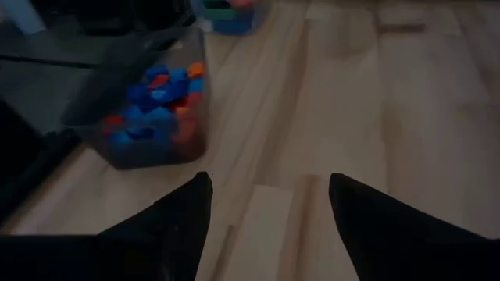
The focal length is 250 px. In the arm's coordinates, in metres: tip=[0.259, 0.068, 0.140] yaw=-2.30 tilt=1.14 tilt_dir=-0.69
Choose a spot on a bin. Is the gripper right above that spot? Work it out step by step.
Bin: pixel (144, 135)
Where the gripper would land: below the image
Error right in the image: about -0.136 m
Error up in the image: about 0.137 m
Image right, in the arm's axes = (cos(yaw), sin(yaw)) = (cos(-2.30), sin(-2.30)) = (-0.666, -0.746)
Image up, in the arm's axes = (-sin(yaw), cos(yaw)) = (0.746, -0.666)
Move = error right * image right + error up * image up = -0.136 * (-0.666, -0.746) + 0.137 * (0.746, -0.666) = (0.193, 0.010) m
Goal = tip + move = (0.259, 0.068) + (0.193, 0.010) = (0.452, 0.078) m
Length of the move = sqrt(0.193^2 + 0.010^2) = 0.193 m
Lined up (within 0.02 m)? 0.193 >= 0.02, so no
